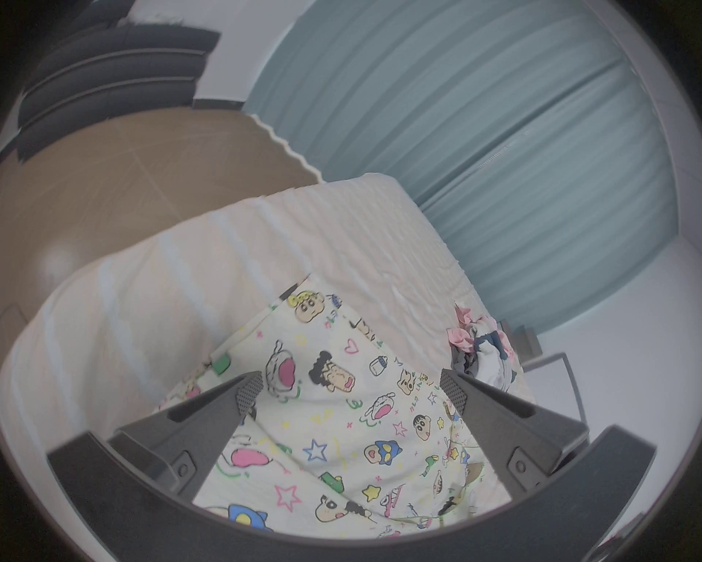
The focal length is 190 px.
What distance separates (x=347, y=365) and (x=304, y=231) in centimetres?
21.6

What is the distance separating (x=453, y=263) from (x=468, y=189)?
520 mm

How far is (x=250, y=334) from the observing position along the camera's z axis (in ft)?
0.552

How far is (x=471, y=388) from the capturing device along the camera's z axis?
0.063 meters

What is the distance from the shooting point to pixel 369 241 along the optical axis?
0.430 m

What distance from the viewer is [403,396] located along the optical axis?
0.845 ft

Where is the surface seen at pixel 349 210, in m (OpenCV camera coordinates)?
(-0.002, -0.168, 0.441)

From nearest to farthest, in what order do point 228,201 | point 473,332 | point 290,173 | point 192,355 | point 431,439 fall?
point 192,355, point 431,439, point 473,332, point 228,201, point 290,173

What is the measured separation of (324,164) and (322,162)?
2.3cm

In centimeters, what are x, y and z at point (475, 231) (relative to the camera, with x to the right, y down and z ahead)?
(84.8, -33.5, 112.4)

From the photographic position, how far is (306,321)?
0.733 ft

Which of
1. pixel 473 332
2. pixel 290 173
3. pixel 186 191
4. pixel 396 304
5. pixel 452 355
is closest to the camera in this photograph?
pixel 396 304

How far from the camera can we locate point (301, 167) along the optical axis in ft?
4.133

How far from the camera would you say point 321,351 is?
217mm

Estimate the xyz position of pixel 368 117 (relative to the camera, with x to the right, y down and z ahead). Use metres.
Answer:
(0.114, -1.051, 0.983)

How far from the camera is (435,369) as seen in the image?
36.1 cm

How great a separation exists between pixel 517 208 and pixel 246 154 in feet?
5.749

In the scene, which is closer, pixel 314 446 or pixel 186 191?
pixel 314 446

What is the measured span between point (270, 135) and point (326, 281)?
162.7 cm

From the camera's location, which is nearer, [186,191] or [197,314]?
[197,314]

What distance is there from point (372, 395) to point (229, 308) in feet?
0.660

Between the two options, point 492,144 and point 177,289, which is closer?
point 177,289

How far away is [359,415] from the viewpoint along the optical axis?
0.197m
